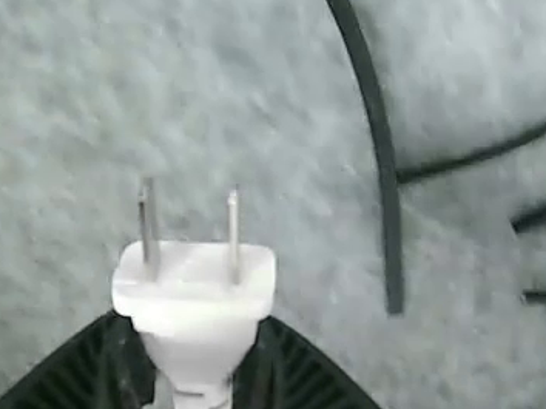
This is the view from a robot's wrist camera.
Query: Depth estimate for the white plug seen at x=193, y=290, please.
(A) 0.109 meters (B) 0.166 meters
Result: A
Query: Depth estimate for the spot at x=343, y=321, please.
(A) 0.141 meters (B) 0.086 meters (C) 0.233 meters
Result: C
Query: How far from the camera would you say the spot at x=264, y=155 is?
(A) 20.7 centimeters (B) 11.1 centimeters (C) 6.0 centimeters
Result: A
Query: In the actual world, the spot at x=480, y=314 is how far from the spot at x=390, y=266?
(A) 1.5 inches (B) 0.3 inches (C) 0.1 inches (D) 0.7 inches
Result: A
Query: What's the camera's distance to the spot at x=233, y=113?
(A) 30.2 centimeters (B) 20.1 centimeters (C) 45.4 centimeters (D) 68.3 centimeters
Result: B
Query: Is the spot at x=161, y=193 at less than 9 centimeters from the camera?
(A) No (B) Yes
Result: A
